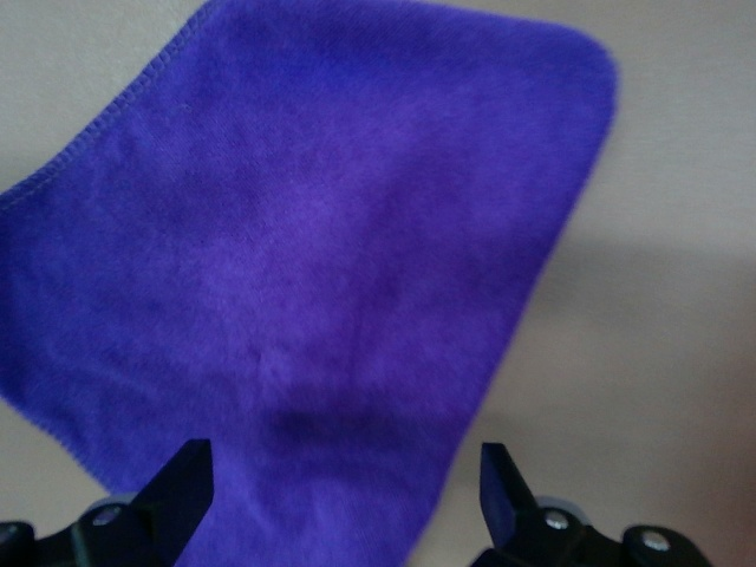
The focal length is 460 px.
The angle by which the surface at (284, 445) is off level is 1°.
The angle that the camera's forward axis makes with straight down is 15°.
